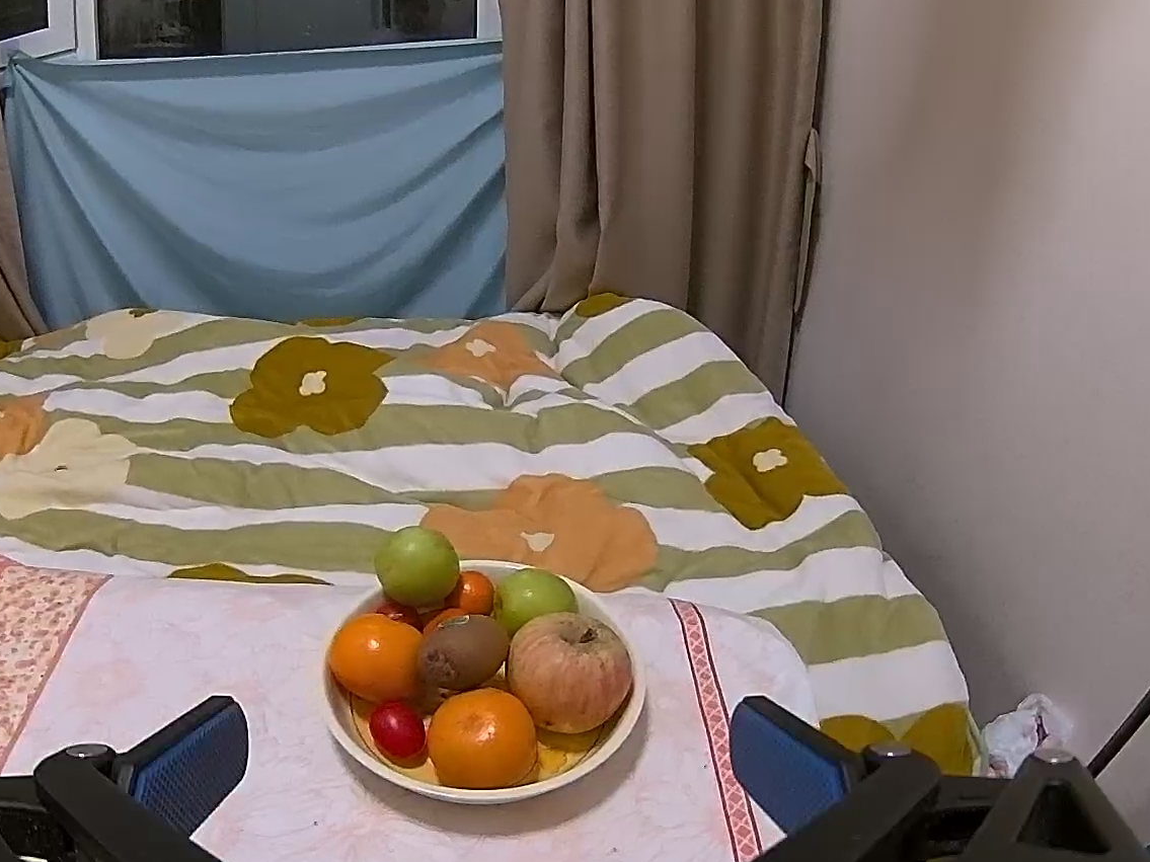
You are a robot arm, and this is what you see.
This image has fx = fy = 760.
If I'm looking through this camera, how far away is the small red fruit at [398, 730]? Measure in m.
0.418 m
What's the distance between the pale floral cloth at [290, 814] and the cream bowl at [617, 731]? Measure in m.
0.188 m
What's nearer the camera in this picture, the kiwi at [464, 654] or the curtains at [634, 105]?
the kiwi
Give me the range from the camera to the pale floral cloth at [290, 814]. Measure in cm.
39.2 cm
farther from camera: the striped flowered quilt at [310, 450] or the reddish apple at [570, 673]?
the striped flowered quilt
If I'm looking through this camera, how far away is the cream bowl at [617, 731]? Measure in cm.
40.6 cm
